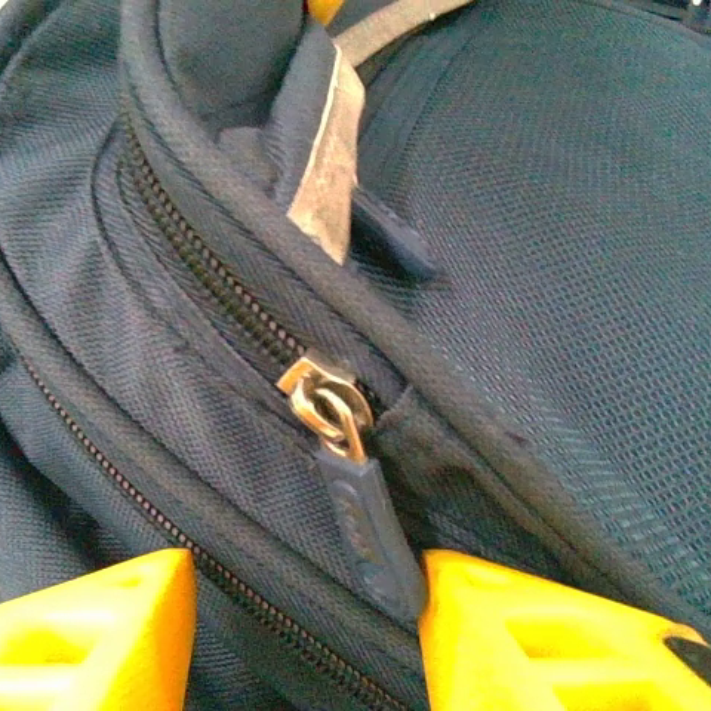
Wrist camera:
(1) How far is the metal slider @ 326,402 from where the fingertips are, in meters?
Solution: 0.032m.
